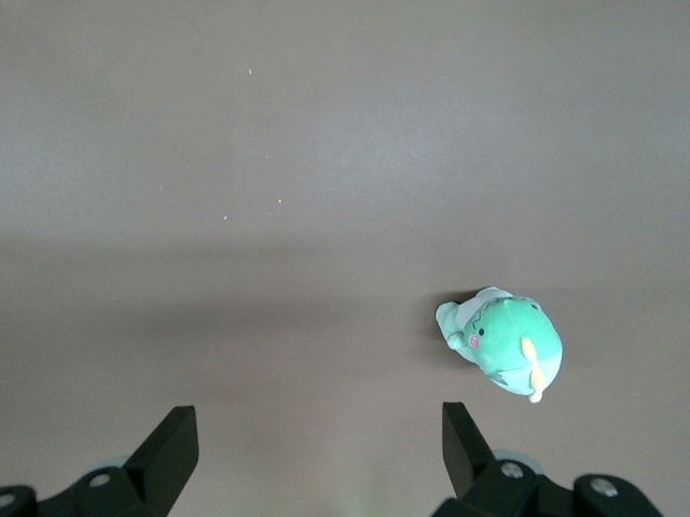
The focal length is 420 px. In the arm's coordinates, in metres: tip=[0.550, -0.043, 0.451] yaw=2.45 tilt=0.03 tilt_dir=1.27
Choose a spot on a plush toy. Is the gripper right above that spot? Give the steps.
Plush toy: pixel (501, 331)
Spot straight below the gripper: (333, 255)
Error right in the picture ~ 0.189 m
Error up in the picture ~ -0.065 m
Picture right, in the arm's axes = (cos(yaw), sin(yaw)) = (cos(2.45), sin(2.45)) = (-0.770, 0.638)
Picture up, in the arm's axes = (-sin(yaw), cos(yaw)) = (-0.638, -0.770)
Move = error right * picture right + error up * picture up = 0.189 * (-0.770, 0.638) + (-0.065) * (-0.638, -0.770) = (-0.104, 0.171) m
Goal = tip + move = (0.550, -0.043) + (-0.104, 0.171) = (0.446, 0.128) m
Distance to move = sqrt((-0.104)**2 + 0.171**2) = 0.200 m
Lined up (within 0.02 m)? 0.200 >= 0.02, so no
